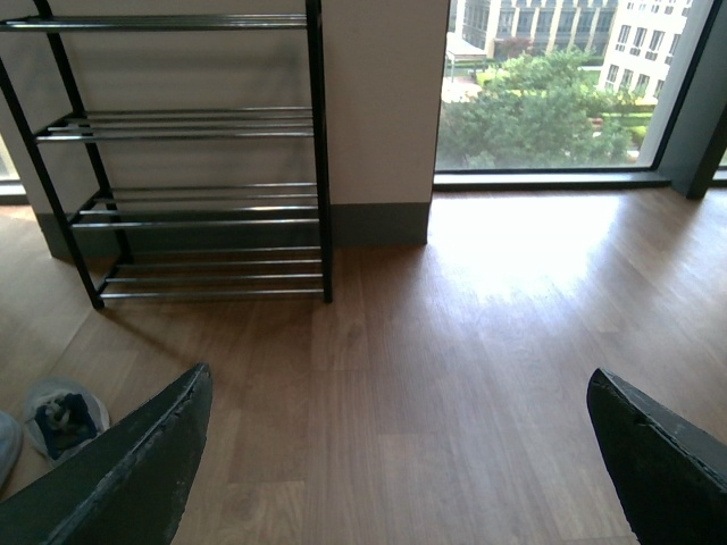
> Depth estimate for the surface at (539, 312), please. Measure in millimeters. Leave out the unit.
938
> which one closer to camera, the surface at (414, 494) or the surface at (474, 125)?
surface at (414, 494)
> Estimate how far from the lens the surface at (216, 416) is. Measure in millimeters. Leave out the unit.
716
